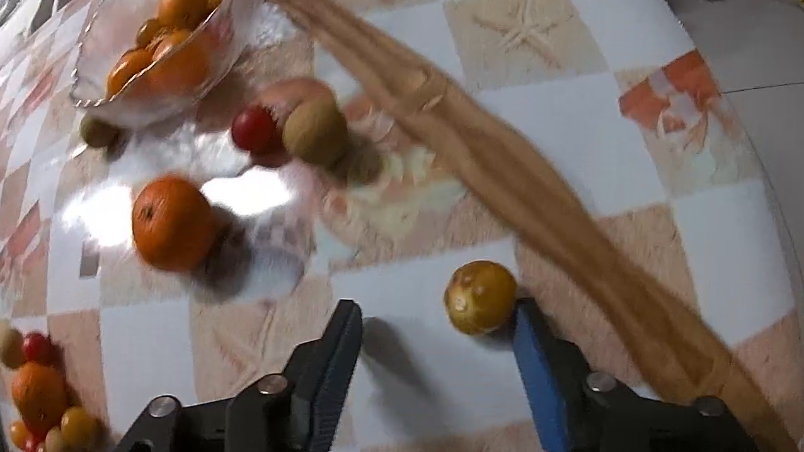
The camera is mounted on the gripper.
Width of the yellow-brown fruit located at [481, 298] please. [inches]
About 0.9 in, judging by the image.
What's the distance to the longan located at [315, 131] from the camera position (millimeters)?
Depth: 131 mm.
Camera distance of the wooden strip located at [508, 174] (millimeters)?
131 mm or so.
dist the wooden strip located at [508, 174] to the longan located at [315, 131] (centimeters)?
It comes to 6.9 cm.
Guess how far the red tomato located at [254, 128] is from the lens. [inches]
5.6 in from the camera.
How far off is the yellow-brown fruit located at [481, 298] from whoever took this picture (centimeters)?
Looks like 11.1 cm.
